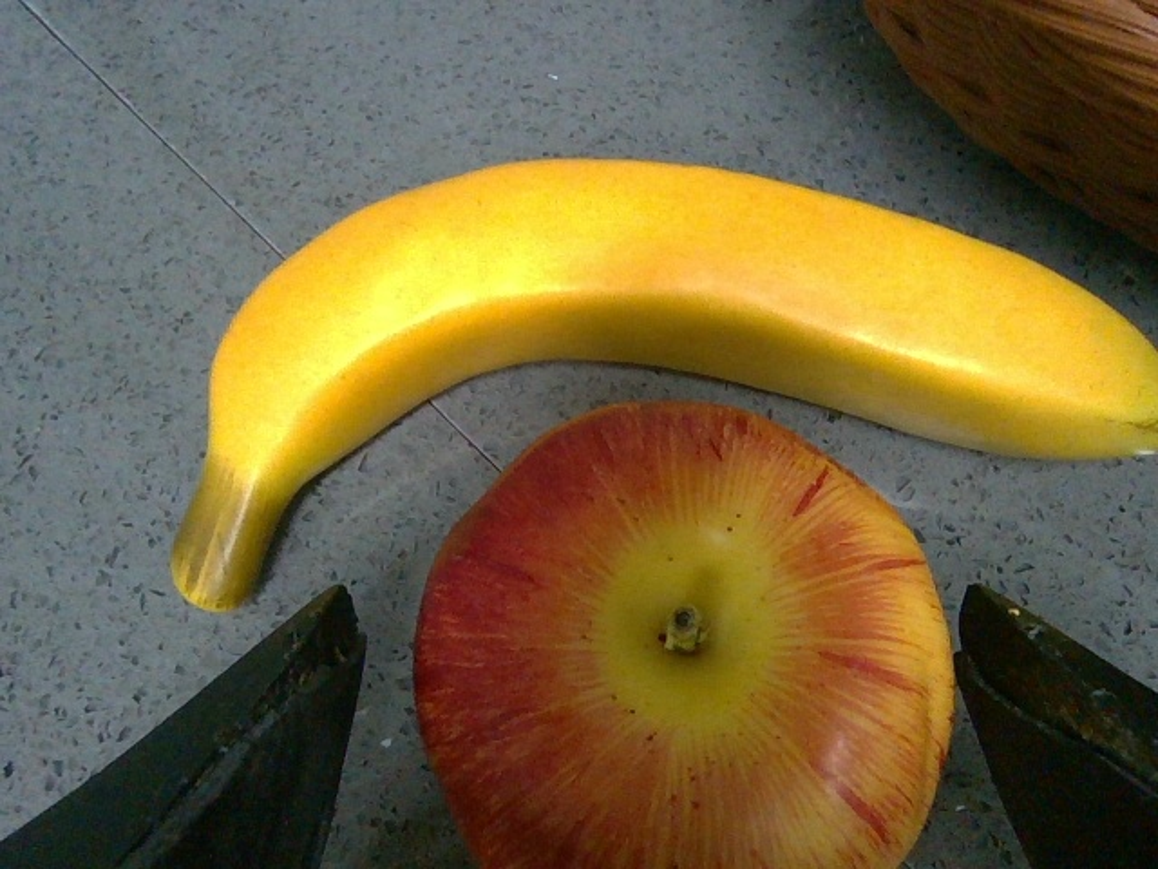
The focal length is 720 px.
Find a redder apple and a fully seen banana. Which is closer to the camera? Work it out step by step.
Redder apple: at (684, 659), depth ≈ 8.0 cm
Fully seen banana: at (838, 303), depth ≈ 12.9 cm
Depths: 8.0 < 12.9
Closer to the camera: redder apple
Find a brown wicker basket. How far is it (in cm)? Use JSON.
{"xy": [1046, 80], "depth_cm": 13.4}
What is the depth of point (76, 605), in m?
0.151
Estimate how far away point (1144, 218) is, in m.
0.152
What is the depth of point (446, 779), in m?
0.077
